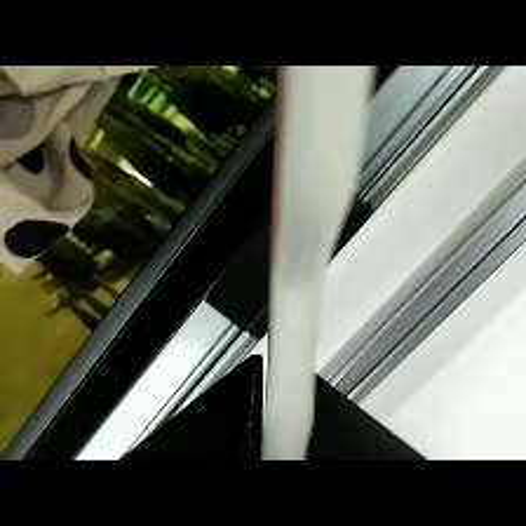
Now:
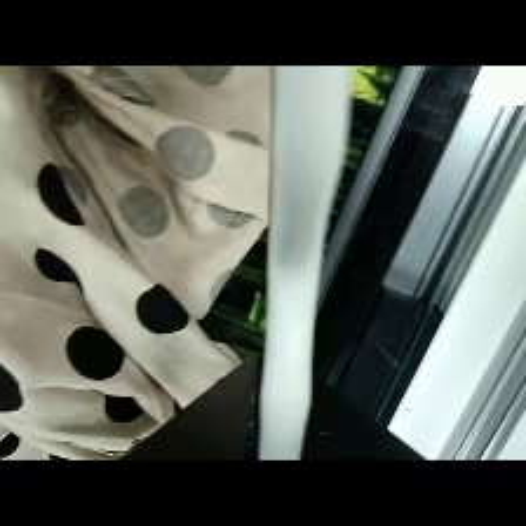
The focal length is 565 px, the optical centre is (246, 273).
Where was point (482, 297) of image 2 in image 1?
[415, 199]
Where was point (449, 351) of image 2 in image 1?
[361, 252]
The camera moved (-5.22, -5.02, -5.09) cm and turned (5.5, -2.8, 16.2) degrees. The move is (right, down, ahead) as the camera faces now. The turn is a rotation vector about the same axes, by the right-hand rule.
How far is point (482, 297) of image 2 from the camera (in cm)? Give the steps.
In image 1: (415, 199)
Lens distortion: small
With the camera's turn undone = (415, 199) rotated by (-5.5, 2.8, -16.2) degrees = (423, 204)
Parallax in y = 204 - 297 = -93 px
Pixels from centre = 204 - 273 = -69 px
Depth = (focal length * move down - pixels from centre * move ahead) / parallax = (565 * (-5.02) - (-69) * (-5.09)) / (-93) = (-2836.3 - 351.21) / (-93) = -3187.51 / (-93) = 34.3 cm
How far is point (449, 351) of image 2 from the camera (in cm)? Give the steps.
In image 1: (361, 252)
Lens distortion: small
With the camera's turn undone = (361, 252) rotated by (-5.5, 2.8, -16.2) degrees = (387, 270)
Parallax in y = 270 - 351 = -81 px
Pixels from centre = 270 - 273 = -3 px
Depth = (focal length * move down - pixels from centre * move ahead) / parallax = (565 * (-5.02) - (-3) * (-5.09)) / (-81) = (-2836.3 - 15.27) / (-81) = -2851.57 / (-81) = 35.2 cm
